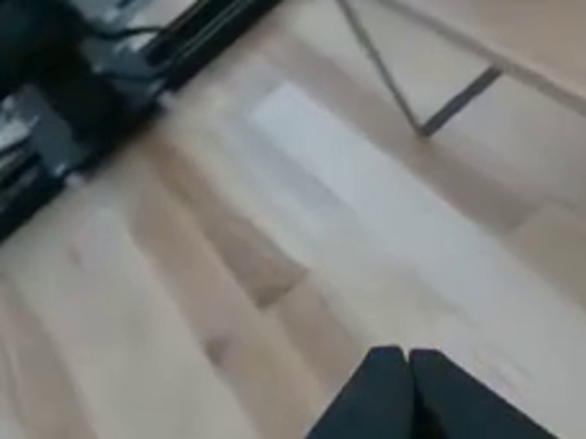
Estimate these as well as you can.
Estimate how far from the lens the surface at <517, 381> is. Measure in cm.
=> around 40.9 cm
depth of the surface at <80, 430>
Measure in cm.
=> around 54.5 cm
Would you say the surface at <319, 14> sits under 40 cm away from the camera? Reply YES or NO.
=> NO
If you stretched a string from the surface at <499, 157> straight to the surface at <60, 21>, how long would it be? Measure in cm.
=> around 38.2 cm
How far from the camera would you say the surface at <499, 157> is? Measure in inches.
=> around 19.9 in
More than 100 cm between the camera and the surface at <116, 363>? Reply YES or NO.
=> NO
